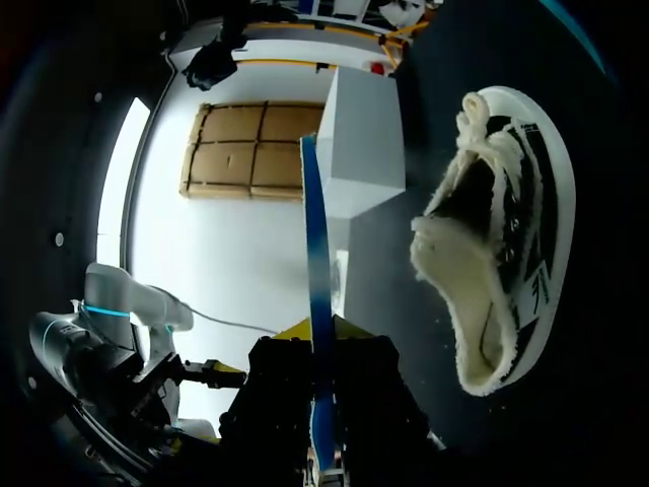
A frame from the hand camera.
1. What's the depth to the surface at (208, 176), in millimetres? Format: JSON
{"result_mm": 1377}
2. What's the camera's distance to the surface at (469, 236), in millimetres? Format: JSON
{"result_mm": 85}
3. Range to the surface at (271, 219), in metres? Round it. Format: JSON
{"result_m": 1.53}
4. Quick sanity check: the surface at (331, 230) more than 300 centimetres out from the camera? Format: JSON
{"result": false}
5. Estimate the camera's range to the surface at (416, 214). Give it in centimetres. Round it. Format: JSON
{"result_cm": 33}
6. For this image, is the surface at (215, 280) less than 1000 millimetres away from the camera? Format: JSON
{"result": false}
